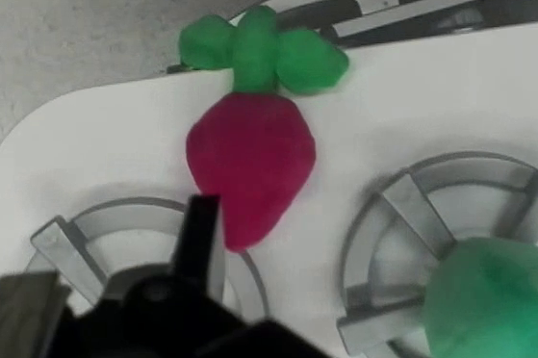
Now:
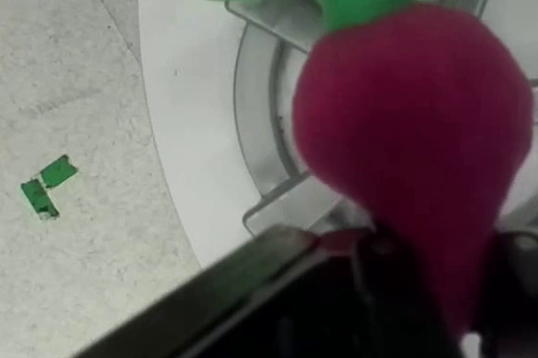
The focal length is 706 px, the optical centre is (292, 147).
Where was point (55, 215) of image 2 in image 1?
out of view
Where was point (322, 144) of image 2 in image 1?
moved
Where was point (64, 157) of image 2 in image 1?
out of view
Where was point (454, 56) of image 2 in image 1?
moved
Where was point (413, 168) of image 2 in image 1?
moved
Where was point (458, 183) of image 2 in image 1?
moved
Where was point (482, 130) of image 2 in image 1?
moved
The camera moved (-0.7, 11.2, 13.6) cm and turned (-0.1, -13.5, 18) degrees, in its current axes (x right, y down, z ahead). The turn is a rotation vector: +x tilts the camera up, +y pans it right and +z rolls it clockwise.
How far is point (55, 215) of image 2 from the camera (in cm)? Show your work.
Same point in image 1: out of view, so can't triangulate
Estimated depth ≈ 77.4 cm
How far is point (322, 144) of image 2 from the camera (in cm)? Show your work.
Same point in image 1: it moved, so can't triangulate
Estimated depth ≈ 15.3 cm
